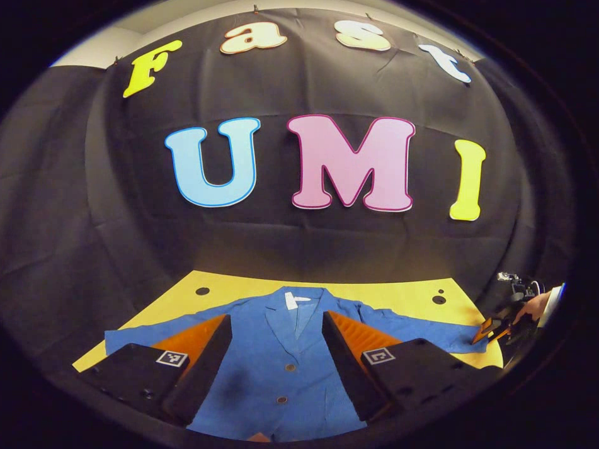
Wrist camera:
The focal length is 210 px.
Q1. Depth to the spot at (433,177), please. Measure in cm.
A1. Approximately 51 centimetres.

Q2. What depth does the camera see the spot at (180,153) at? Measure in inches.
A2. Approximately 21 inches.

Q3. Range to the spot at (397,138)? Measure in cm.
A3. Approximately 48 centimetres.

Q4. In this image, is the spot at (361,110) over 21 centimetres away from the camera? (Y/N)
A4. Y.

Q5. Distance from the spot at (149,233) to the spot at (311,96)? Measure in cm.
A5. Approximately 85 centimetres.

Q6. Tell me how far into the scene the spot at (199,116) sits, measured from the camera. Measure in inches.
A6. Approximately 19 inches.

